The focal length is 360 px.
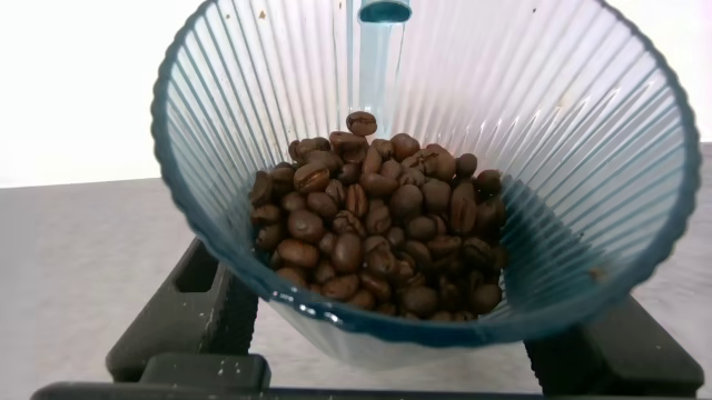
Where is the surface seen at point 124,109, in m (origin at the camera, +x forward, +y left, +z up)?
(0.421, 0.266, 0.106)

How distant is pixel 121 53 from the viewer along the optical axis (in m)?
0.35

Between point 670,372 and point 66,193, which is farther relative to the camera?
point 66,193

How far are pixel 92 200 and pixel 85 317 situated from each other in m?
0.22

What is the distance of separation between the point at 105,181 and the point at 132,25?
37.0 centimetres

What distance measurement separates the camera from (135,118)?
1.413 feet

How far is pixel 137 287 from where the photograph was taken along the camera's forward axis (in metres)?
0.44

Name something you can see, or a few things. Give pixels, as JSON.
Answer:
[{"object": "cup", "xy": [624, 166]}]

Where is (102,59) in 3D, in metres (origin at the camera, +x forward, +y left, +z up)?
(0.360, 0.249, 0.141)

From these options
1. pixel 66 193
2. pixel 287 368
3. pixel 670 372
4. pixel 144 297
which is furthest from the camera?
pixel 66 193

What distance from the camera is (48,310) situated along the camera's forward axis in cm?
47.2

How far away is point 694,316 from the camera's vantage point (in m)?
0.23

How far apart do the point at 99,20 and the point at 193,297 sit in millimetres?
360

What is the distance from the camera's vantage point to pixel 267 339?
0.34 meters

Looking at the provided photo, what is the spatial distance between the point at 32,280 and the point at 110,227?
0.14m

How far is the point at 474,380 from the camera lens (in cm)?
26.0

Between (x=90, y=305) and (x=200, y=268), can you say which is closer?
(x=200, y=268)

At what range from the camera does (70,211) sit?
1.909ft
